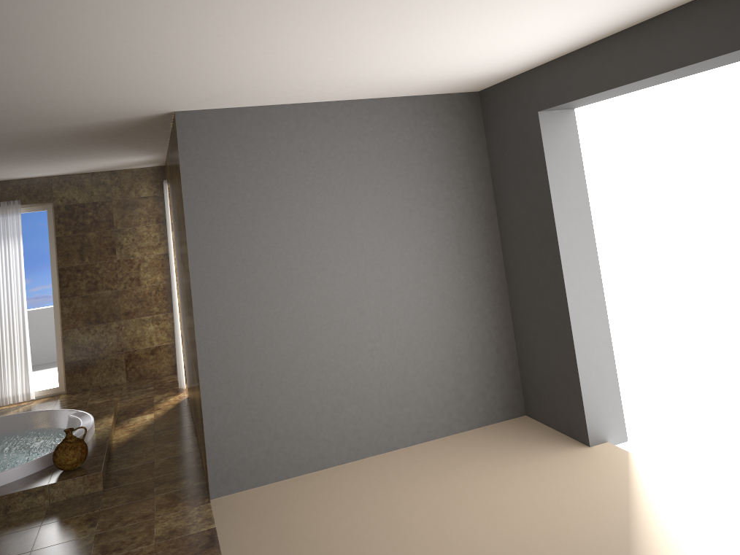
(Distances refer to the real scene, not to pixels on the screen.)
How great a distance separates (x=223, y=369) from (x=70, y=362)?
4080mm

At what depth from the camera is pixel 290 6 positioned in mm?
2226

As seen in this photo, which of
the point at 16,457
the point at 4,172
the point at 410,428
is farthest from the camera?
the point at 4,172

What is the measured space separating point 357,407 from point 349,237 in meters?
1.16

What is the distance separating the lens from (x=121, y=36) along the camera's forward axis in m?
2.35

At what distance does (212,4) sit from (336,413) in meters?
3.17

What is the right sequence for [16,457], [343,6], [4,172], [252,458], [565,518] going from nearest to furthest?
[343,6] → [565,518] → [252,458] → [16,457] → [4,172]

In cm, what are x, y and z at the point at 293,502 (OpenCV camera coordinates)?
(-46, 132, 421)

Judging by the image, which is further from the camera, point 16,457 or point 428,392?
point 16,457

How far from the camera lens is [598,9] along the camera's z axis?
2.78 m

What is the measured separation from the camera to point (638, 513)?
3.56 meters

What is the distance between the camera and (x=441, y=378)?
192 inches

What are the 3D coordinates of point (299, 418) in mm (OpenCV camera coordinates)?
(-473, 914, 4553)

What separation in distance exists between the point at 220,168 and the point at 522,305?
7.95 ft

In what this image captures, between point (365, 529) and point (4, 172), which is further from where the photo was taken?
point (4, 172)

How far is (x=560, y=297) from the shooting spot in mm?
4370

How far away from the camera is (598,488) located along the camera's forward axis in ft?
12.7

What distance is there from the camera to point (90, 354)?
766 cm

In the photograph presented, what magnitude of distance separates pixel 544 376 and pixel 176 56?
3.38 metres

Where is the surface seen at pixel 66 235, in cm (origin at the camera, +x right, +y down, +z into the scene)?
(-355, -49, 745)

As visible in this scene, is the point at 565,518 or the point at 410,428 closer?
the point at 565,518

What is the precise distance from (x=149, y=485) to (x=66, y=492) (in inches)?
21.7

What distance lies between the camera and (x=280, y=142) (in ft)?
14.3
